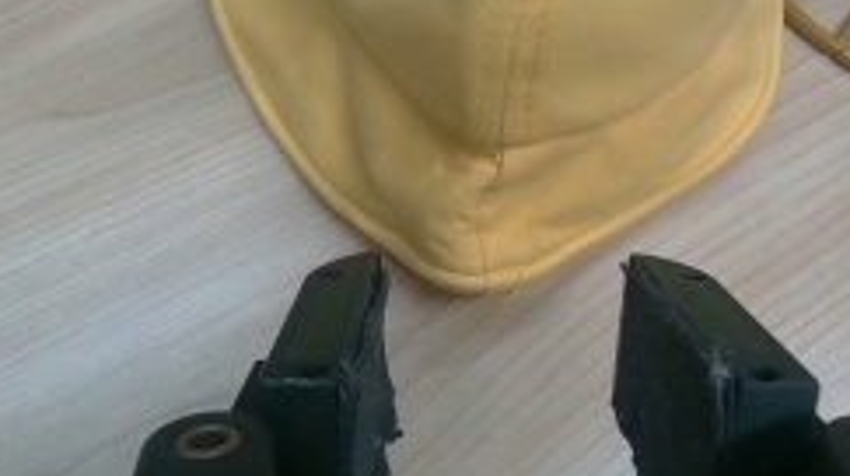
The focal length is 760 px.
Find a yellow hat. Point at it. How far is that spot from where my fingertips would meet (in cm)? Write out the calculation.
Where the fingertips would meet: at (498, 345), depth ≈ 11.4 cm
Yellow hat: at (508, 54), depth ≈ 15.8 cm
Forward = object depth − fingertip depth = 15.8 − 11.4 = 4.4 cm
Right of the fingertips ≈ 0.6 cm
Down from the fingertips ≈ -5.8 cm
Distance = √(forward² + right² + down²) = √(4.4² + 0.6² + (-5.8)²) = 7.3 cm
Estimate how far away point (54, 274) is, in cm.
21.1
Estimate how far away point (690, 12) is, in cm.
16.9
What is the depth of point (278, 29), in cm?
22.1
